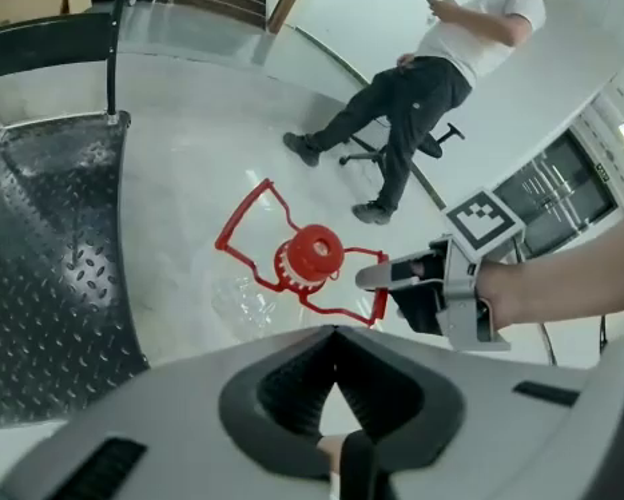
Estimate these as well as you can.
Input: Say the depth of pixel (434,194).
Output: 2002 millimeters
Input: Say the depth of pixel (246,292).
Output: 694 millimeters
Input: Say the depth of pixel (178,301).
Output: 579 millimeters
